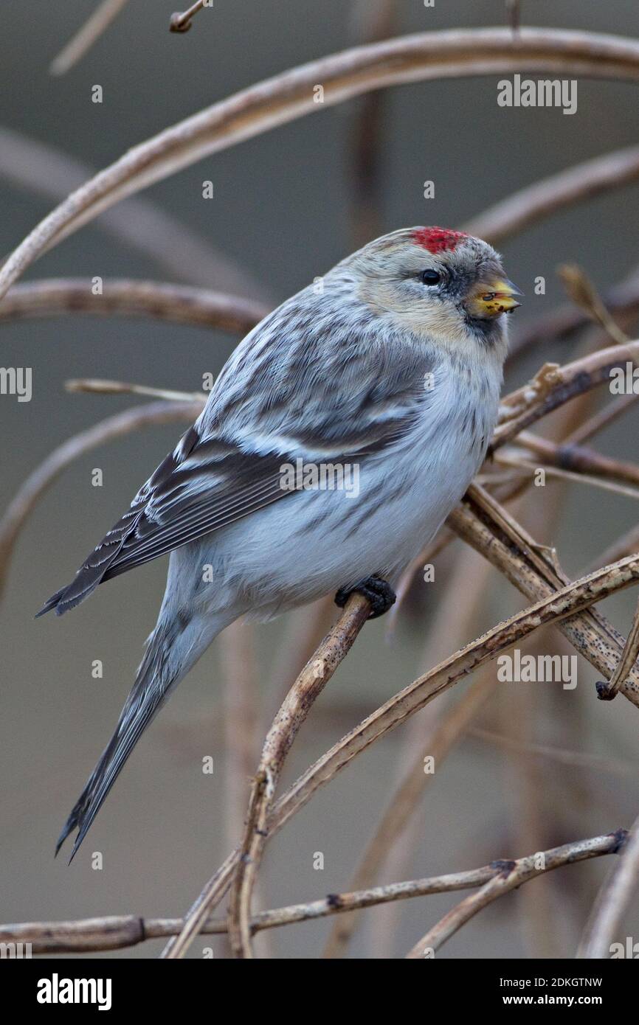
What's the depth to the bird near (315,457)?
about 31.5 cm
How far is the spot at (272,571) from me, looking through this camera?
about 31.7 cm
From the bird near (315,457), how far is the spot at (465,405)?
about 3.1 cm
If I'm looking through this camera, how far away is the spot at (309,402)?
about 31.5 cm
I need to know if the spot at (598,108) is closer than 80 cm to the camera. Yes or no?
yes
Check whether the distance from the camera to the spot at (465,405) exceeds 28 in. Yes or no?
no
